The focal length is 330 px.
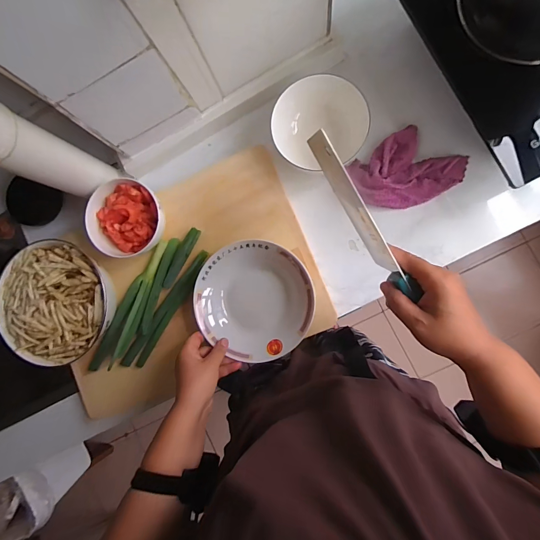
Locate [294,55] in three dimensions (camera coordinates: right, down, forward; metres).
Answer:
(0.042, -0.366, 0.555)

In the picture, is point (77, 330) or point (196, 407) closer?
point (196, 407)

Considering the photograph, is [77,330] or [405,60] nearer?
[77,330]

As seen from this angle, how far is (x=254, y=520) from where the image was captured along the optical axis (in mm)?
238

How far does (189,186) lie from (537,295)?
1586 mm

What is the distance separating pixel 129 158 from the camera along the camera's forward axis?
0.592 meters

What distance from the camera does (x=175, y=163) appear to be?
0.627 meters

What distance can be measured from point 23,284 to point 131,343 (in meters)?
0.196

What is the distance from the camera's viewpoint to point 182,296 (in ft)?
1.905

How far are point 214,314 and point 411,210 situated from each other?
38.0 centimetres

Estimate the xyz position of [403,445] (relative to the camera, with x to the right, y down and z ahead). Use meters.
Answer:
(0.114, 0.150, 0.278)

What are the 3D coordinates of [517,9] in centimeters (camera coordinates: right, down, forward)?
(29.3, -30.9, 38.6)

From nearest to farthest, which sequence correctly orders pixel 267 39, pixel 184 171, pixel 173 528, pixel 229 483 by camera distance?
1. pixel 229 483
2. pixel 173 528
3. pixel 267 39
4. pixel 184 171

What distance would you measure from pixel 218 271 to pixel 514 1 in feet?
1.684

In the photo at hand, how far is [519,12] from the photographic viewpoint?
1.275 ft

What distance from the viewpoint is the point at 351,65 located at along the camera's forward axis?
60.4cm

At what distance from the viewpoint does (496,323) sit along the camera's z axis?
5.106 feet

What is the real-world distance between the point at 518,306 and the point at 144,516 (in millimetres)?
1693

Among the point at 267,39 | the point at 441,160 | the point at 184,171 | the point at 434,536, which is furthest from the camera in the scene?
the point at 184,171

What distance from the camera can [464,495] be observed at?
0.764 feet

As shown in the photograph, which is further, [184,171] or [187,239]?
[184,171]

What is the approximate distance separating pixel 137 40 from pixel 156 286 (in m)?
0.359

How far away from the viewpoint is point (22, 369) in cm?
84.8
